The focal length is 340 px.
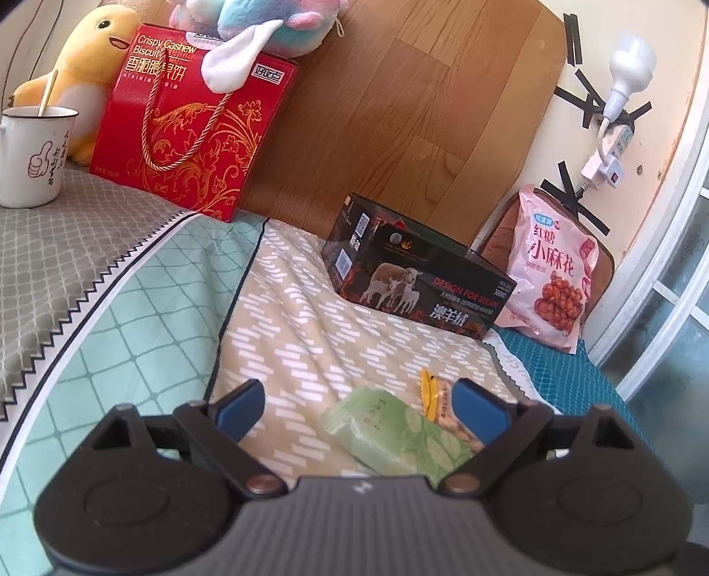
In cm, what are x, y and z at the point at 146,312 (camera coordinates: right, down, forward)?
(-11.6, 1.2, 16.1)

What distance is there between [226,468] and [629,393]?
2.426 ft

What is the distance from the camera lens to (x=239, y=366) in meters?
0.177

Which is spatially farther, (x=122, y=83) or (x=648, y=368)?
(x=648, y=368)

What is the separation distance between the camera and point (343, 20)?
347 mm

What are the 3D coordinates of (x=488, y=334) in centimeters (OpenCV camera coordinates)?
(17.3, 5.9, 40.8)

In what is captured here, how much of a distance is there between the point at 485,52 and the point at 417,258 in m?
0.353

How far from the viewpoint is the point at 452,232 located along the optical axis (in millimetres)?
524

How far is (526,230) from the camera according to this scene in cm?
46.9

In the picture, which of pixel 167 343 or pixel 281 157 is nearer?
pixel 167 343

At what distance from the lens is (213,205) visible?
13.69 inches

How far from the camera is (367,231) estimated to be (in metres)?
0.295

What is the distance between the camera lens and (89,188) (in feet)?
0.837

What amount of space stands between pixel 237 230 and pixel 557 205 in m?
0.509

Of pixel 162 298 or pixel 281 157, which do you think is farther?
pixel 281 157

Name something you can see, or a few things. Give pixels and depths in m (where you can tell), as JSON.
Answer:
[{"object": "green leaf-print snack packet", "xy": [389, 436], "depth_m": 0.149}, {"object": "big pink snack bag", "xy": [552, 275], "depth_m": 0.448}, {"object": "open-topped black box", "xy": [413, 275], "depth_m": 0.318}, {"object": "white mug", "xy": [29, 153]}, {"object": "red biscuit box", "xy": [187, 140], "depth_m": 0.307}, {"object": "beige patterned cloth", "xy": [310, 320], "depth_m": 0.245}]

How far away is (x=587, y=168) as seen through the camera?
18.31 inches

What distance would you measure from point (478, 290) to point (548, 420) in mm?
282
